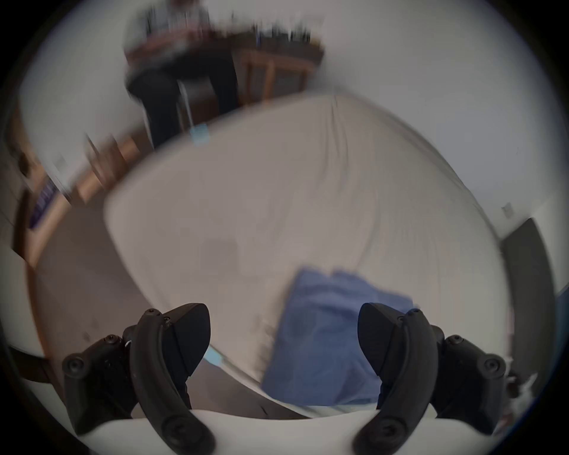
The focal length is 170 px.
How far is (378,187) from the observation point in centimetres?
39.4

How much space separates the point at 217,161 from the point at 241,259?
256mm

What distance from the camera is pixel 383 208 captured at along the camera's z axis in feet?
1.166

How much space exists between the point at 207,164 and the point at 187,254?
0.230m

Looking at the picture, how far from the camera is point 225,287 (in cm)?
25.1

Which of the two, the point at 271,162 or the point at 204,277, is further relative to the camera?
the point at 271,162

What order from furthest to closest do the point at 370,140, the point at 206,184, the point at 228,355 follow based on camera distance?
1. the point at 370,140
2. the point at 206,184
3. the point at 228,355

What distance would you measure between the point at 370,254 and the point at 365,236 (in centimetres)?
3.7

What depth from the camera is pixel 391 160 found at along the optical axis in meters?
0.511

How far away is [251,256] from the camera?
0.285 metres

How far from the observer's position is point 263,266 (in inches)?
11.03

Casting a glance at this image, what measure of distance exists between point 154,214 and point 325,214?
13.93 inches

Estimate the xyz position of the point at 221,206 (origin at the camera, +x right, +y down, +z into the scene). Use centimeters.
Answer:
(-12.6, -4.4, 31.8)

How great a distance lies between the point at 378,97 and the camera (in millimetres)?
844

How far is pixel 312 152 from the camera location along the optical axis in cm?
40.9

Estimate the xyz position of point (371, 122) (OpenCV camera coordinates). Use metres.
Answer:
(0.472, -0.579, 0.725)

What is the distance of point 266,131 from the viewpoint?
0.447 metres

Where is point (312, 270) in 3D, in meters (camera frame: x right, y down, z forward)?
(0.047, 0.071, 0.274)

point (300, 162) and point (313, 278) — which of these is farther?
point (300, 162)

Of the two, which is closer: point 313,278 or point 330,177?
point 313,278

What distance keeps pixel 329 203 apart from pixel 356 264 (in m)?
0.133

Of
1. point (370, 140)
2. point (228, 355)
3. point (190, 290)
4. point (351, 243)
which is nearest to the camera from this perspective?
point (228, 355)

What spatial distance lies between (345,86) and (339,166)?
1091 mm
